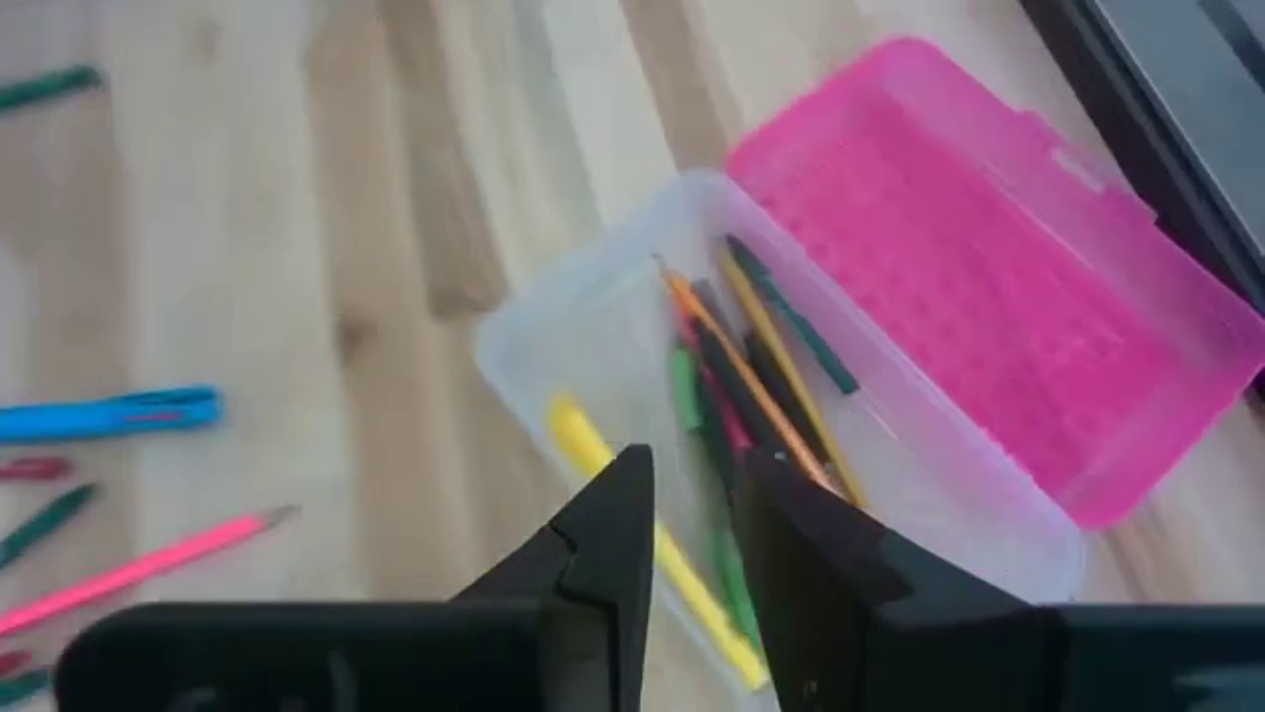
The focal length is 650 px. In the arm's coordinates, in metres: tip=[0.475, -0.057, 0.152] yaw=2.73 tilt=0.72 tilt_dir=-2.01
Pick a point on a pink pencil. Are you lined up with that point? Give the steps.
Pink pencil: pixel (248, 525)
Going straight down, the gripper lands at: (647, 544)
Offset right in the image ~ -0.161 m
Offset up in the image ~ 0.006 m
Image right, in the arm's axes = (cos(yaw), sin(yaw)) = (cos(2.73), sin(2.73)) = (-0.916, 0.400)
Image up, in the arm's axes = (-sin(yaw), cos(yaw)) = (-0.400, -0.916)
Move = offset right * image right + offset up * image up = -0.161 * (-0.916, 0.400) + 0.006 * (-0.400, -0.916) = (0.145, -0.070) m
New position = tip + move = (0.475, -0.057) + (0.145, -0.070) = (0.620, -0.127) m
Length of the move = sqrt(0.145**2 + (-0.070)**2) = 0.161 m
Lined up (within 0.02 m)? 0.161 >= 0.02, so no
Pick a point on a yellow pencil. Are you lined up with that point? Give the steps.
Yellow pencil: pixel (582, 444)
Going straight down, the gripper lands at: (647, 544)
Offset right in the image ~ -0.027 m
Offset up in the image ~ 0.039 m
Image right, in the arm's axes = (cos(yaw), sin(yaw)) = (cos(2.73), sin(2.73)) = (-0.916, 0.400)
Image up, in the arm's axes = (-sin(yaw), cos(yaw)) = (-0.400, -0.916)
Move = offset right * image right + offset up * image up = -0.027 * (-0.916, 0.400) + 0.039 * (-0.400, -0.916) = (0.009, -0.047) m
New position = tip + move = (0.475, -0.057) + (0.009, -0.047) = (0.484, -0.104) m
Length of the move = sqrt(0.009**2 + (-0.047)**2) = 0.048 m
Lined up (within 0.02 m)? 0.048 >= 0.02, so no
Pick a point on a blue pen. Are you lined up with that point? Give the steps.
Blue pen: pixel (178, 408)
Going straight down, the gripper lands at: (647, 544)
Offset right in the image ~ -0.195 m
Offset up in the image ~ 0.051 m
Image right, in the arm's axes = (cos(yaw), sin(yaw)) = (cos(2.73), sin(2.73)) = (-0.916, 0.400)
Image up, in the arm's axes = (-sin(yaw), cos(yaw)) = (-0.400, -0.916)
Move = offset right * image right + offset up * image up = -0.195 * (-0.916, 0.400) + 0.051 * (-0.400, -0.916) = (0.158, -0.125) m
New position = tip + move = (0.475, -0.057) + (0.158, -0.125) = (0.633, -0.182) m
Length of the move = sqrt(0.158**2 + (-0.125)**2) = 0.201 m
Lined up (within 0.02 m)? 0.201 >= 0.02, so no
